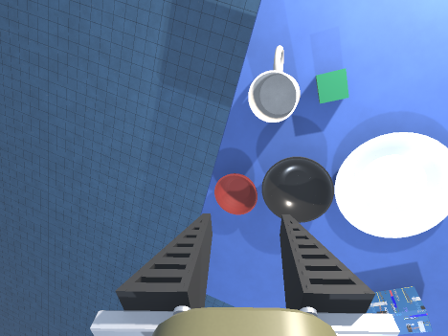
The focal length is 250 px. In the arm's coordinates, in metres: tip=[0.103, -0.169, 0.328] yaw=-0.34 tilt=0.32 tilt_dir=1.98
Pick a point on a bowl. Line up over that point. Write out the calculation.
Bowl: pixel (298, 188)
Spot straight below the gripper: (291, 120)
Gap right in the picture ≈ 0.022 m
Gap up in the picture ≈ -0.132 m
Picture right, in the arm's axes = (cos(yaw), sin(yaw)) = (cos(-0.34), sin(-0.34)) = (0.943, -0.333)
Picture up, in the arm's axes = (-sin(yaw), cos(yaw)) = (0.333, 0.943)
Move = gap right * picture right + gap up * picture up = 0.022 * (0.943, -0.333) + (-0.132) * (0.333, 0.943) = (-0.023, -0.132) m
Goal = tip + move = (0.103, -0.169) + (-0.023, -0.132) = (0.080, -0.301) m
Distance to move = sqrt((-0.023)^2 + (-0.132)^2) = 0.134 m
Lined up before the move (within 0.02 m)? 0.134 >= 0.02, so no
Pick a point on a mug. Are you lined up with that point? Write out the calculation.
Mug: pixel (274, 92)
Spot straight below the gripper: (291, 120)
Gap right in the picture ≈ -0.033 m
Gap up in the picture ≈ 0.050 m
Picture right, in the arm's axes = (cos(yaw), sin(yaw)) = (cos(-0.34), sin(-0.34)) = (0.943, -0.333)
Picture up, in the arm's axes = (-sin(yaw), cos(yaw)) = (0.333, 0.943)
Move = gap right * picture right + gap up * picture up = -0.033 * (0.943, -0.333) + 0.050 * (0.333, 0.943) = (-0.014, 0.058) m
Goal = tip + move = (0.103, -0.169) + (-0.014, 0.058) = (0.089, -0.111) m
Distance to move = sqrt((-0.014)^2 + 0.058^2) = 0.060 m
Lined up (within 0.02 m)? 0.060 >= 0.02, so no
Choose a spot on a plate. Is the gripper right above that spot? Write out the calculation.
Plate: pixel (398, 185)
Spot straight below the gripper: (291, 120)
Gap right in the picture ≈ 0.200 m
Gap up in the picture ≈ -0.105 m
Picture right, in the arm's axes = (cos(yaw), sin(yaw)) = (cos(-0.34), sin(-0.34)) = (0.943, -0.333)
Picture up, in the arm's axes = (-sin(yaw), cos(yaw)) = (0.333, 0.943)
Move = gap right * picture right + gap up * picture up = 0.200 * (0.943, -0.333) + (-0.105) * (0.333, 0.943) = (0.154, -0.166) m
Goal = tip + move = (0.103, -0.169) + (0.154, -0.166) = (0.257, -0.335) m
Distance to move = sqrt(0.154^2 + (-0.166)^2) = 0.226 m
Lined up (within 0.02 m)? 0.226 >= 0.02, so no
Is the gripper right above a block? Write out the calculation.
Block: pixel (332, 86)
Spot straight below the gripper: (291, 120)
Gap right in the picture ≈ 0.061 m
Gap up in the picture ≈ 0.062 m
Picture right, in the arm's axes = (cos(yaw), sin(yaw)) = (cos(-0.34), sin(-0.34)) = (0.943, -0.333)
Picture up, in the arm's axes = (-sin(yaw), cos(yaw)) = (0.333, 0.943)
Move = gap right * picture right + gap up * picture up = 0.061 * (0.943, -0.333) + 0.062 * (0.333, 0.943) = (0.078, 0.038) m
Goal = tip + move = (0.103, -0.169) + (0.078, 0.038) = (0.181, -0.131) m
Distance to move = sqrt(0.078^2 + 0.038^2) = 0.087 m
Lined up (within 0.02 m)? 0.087 >= 0.02, so no
